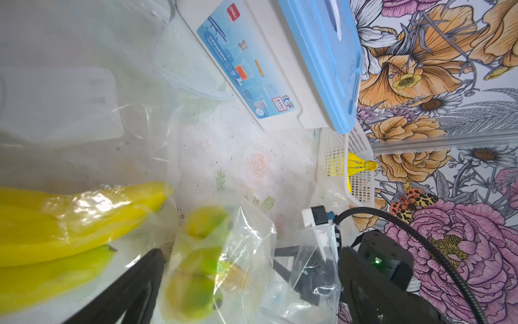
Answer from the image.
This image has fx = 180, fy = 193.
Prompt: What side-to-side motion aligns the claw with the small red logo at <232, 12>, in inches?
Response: It comes to 1.1in to the left.

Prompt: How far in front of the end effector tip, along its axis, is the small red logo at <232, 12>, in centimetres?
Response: That'd be 23.6cm.

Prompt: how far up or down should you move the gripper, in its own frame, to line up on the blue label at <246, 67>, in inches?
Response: The gripper's vertical error to the blue label at <246, 67>, expressed in its own frame, is 3.0in up.

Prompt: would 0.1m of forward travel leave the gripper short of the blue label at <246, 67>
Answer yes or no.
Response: Yes.

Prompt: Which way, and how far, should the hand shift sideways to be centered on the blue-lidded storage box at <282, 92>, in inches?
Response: 1.9in to the right to line up with the blue-lidded storage box at <282, 92>.

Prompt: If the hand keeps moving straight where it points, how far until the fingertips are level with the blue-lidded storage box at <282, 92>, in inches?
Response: Around 10.0in forward.

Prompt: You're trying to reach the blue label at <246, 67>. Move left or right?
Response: Left, I think.

